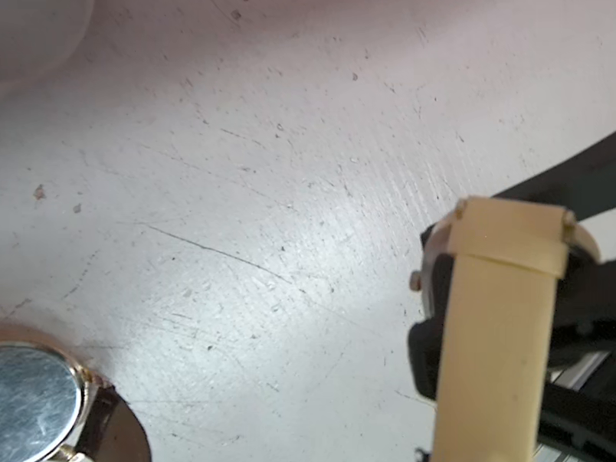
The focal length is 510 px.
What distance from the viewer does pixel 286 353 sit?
21.4 centimetres

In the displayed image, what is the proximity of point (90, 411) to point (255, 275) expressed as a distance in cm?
6.1

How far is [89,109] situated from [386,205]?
104 millimetres

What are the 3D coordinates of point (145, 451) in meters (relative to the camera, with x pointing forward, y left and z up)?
(0.176, 0.044, -0.061)

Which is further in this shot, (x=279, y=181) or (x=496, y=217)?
(x=279, y=181)

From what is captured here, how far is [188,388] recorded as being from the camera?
0.203 m

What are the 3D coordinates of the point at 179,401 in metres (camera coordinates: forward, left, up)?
(0.203, 0.041, -0.055)

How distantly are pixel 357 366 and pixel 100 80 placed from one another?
136 millimetres

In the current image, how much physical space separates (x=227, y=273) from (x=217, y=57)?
0.068 metres

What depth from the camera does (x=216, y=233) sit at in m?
0.193

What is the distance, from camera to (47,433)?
18.7cm

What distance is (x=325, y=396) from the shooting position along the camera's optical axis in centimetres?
22.5

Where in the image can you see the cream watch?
(496, 370)

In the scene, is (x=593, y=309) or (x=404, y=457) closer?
(x=593, y=309)

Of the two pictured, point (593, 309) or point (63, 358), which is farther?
point (63, 358)

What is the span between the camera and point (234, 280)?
199mm

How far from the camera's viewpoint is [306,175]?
19.9 cm

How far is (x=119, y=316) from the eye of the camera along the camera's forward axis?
0.188 meters
